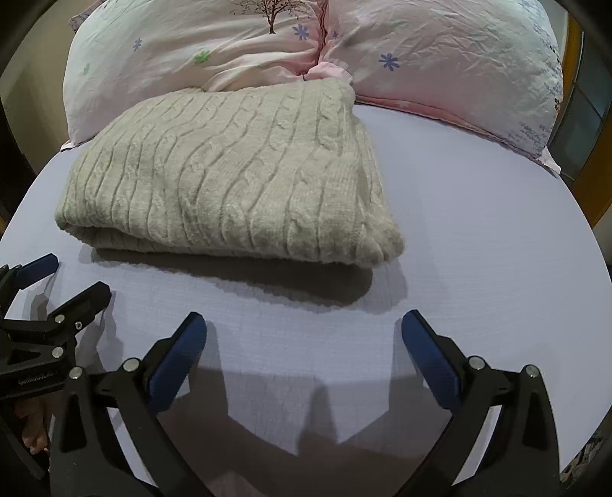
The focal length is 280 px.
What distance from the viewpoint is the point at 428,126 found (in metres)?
0.270

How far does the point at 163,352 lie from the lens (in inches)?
2.95

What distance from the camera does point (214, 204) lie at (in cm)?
11.4

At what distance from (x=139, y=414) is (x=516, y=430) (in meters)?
0.090

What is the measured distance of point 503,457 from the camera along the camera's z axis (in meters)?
0.038

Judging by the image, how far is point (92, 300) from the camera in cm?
10.0

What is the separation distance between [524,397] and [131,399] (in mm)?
106

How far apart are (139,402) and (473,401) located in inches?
3.32

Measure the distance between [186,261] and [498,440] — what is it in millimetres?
171

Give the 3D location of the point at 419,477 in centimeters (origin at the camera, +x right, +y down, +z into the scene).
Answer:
(2.0, 4.0, 3.7)

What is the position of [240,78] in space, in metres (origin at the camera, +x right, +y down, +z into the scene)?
(-0.086, -0.223, 0.268)

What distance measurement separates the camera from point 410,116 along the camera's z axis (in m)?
0.279

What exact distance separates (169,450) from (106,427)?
0.030m

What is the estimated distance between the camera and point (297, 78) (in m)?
0.286

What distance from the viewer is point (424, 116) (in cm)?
28.5

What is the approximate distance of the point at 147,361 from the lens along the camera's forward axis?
70 mm

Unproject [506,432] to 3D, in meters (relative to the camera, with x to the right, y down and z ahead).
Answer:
(0.048, 0.042, 0.045)
